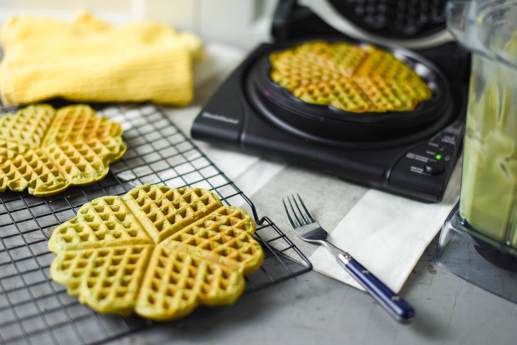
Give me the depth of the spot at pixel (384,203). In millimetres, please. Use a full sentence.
The range from the camera to the spot at pixel (384,203) is 704 millimetres.
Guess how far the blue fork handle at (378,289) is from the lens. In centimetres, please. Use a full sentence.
The blue fork handle at (378,289) sits 58.0 centimetres from the camera.
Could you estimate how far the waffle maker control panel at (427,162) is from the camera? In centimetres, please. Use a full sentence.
From the viewpoint of this photo, the waffle maker control panel at (427,162) is 69.1 centimetres away.
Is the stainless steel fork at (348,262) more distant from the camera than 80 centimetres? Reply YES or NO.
NO
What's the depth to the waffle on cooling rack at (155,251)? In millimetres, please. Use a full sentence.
The waffle on cooling rack at (155,251) lies at roughly 600 millimetres from the camera.
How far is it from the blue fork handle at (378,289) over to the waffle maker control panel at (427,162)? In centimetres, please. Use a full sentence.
The waffle maker control panel at (427,162) lies at a distance from the blue fork handle at (378,289) of about 16.8 centimetres.
